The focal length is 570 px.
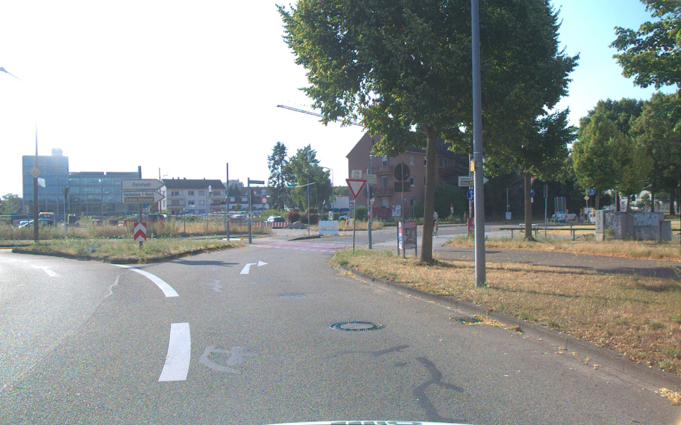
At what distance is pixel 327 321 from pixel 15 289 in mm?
8053

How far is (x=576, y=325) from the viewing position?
23.6 ft

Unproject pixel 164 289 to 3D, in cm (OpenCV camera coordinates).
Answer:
(-391, 165, 1234)

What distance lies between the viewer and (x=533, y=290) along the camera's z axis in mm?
10341

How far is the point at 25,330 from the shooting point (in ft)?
25.4

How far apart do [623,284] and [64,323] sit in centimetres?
974

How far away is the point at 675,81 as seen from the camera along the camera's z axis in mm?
7429

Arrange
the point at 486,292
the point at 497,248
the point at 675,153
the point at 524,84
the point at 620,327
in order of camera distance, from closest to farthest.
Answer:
the point at 620,327 < the point at 486,292 < the point at 524,84 < the point at 497,248 < the point at 675,153

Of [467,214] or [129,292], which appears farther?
[467,214]

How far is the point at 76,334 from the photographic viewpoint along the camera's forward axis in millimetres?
7392

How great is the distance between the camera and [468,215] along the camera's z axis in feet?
228

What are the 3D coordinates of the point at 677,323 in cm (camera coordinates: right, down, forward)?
(404, 134, 698)

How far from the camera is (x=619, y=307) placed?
8378 mm

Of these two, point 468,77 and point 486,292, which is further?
point 468,77

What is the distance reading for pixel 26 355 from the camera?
6.31 meters

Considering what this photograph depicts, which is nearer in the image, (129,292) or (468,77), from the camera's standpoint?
(129,292)

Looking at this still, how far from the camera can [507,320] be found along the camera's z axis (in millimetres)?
8032

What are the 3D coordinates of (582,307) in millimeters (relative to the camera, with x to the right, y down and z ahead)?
(3477, 1385, 8413)

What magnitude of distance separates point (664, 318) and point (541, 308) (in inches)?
66.3

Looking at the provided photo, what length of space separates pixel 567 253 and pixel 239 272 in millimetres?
10899

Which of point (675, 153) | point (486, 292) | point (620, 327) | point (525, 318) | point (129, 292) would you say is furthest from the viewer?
point (675, 153)

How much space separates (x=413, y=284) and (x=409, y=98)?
154 inches

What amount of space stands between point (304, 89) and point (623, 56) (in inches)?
486
